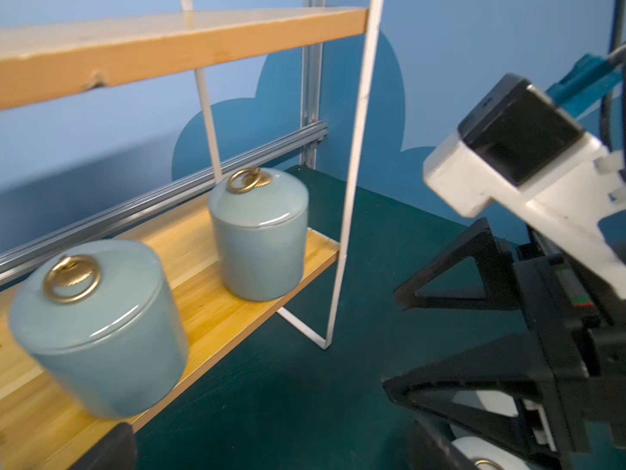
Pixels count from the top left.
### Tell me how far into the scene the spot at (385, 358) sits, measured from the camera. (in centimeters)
37.5 cm.

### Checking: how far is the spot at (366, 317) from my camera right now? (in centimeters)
42.0 cm.

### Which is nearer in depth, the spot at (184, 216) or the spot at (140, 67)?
The spot at (140, 67).

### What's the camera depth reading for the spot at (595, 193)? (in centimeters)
12.0 cm.

